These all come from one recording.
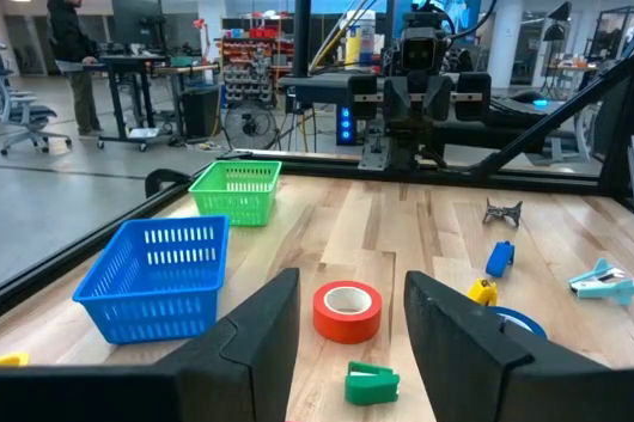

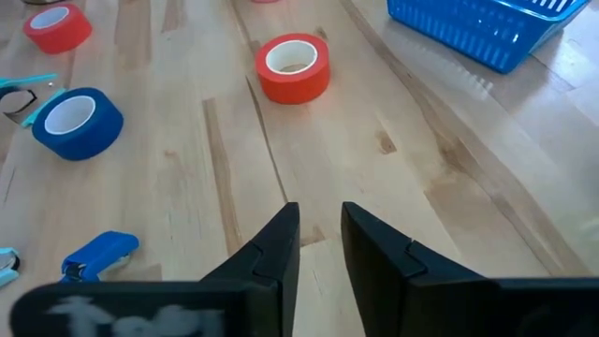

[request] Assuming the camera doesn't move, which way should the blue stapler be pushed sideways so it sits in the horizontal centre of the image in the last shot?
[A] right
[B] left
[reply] [A] right
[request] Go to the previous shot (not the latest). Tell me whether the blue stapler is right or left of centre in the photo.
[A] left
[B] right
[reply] [B] right
